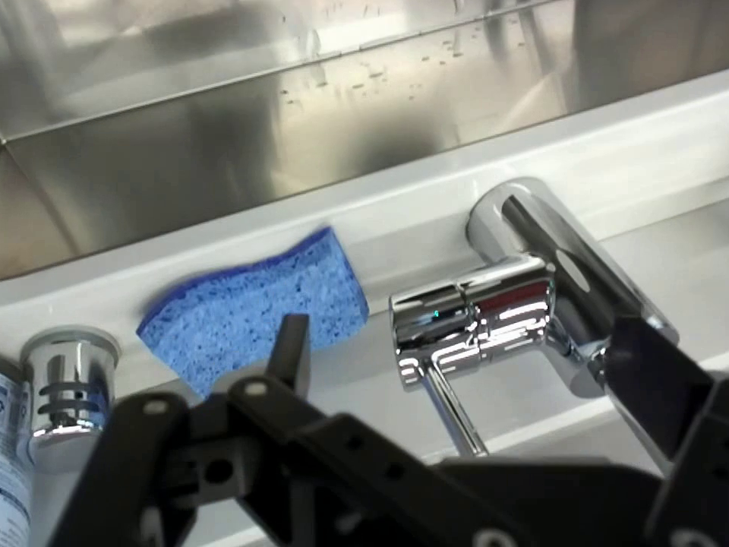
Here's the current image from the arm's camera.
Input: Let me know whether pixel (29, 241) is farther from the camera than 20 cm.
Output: Yes.
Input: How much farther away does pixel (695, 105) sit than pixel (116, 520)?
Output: 23.0 cm.
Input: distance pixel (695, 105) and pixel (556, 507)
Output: 29.9 cm.
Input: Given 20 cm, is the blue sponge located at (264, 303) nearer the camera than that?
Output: No.
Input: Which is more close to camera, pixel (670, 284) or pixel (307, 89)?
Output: Pixel (670, 284).
